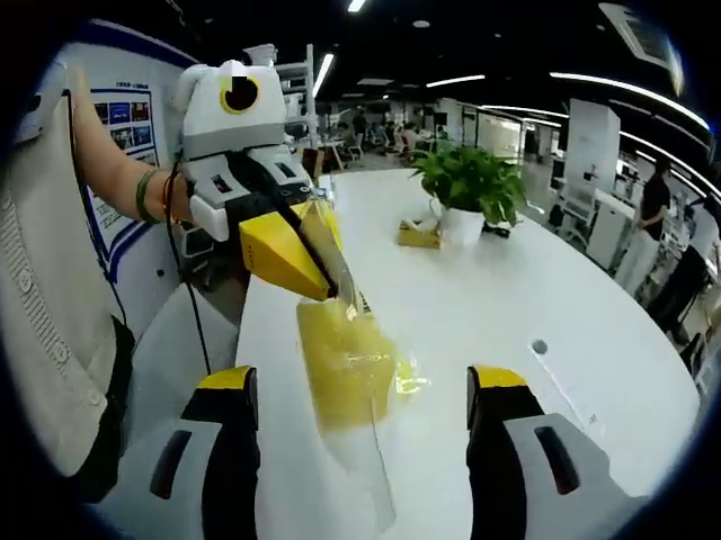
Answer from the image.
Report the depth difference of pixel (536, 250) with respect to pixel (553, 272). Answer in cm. 11.5
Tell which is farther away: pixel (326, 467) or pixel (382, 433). pixel (382, 433)
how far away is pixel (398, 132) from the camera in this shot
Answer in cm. 543.7
